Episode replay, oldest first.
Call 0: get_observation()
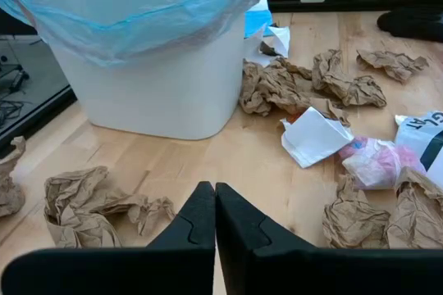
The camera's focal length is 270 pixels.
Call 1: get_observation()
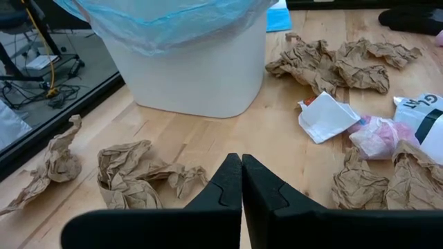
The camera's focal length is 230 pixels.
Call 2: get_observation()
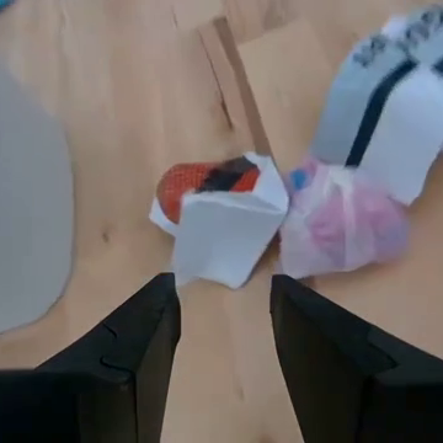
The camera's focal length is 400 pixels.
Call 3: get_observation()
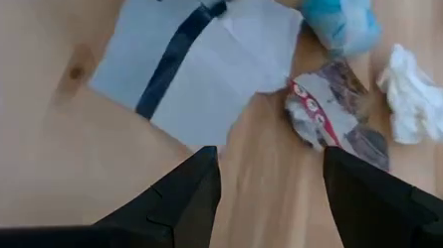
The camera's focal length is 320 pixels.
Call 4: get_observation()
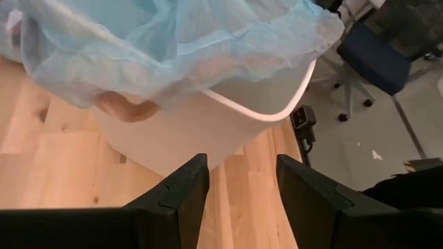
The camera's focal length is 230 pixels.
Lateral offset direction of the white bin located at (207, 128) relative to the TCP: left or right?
Left.

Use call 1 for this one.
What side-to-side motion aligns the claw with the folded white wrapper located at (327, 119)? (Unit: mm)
102 millimetres right.

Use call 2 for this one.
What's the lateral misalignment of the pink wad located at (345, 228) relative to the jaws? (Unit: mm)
50 millimetres right.

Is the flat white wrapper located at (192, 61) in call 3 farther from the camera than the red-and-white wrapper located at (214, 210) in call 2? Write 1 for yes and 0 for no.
0

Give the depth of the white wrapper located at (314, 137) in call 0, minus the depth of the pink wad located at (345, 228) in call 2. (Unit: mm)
85 millimetres.

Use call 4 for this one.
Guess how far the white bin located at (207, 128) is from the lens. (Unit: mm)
184 millimetres.

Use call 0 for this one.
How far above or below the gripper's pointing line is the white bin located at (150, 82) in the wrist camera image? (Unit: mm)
29 millimetres up.

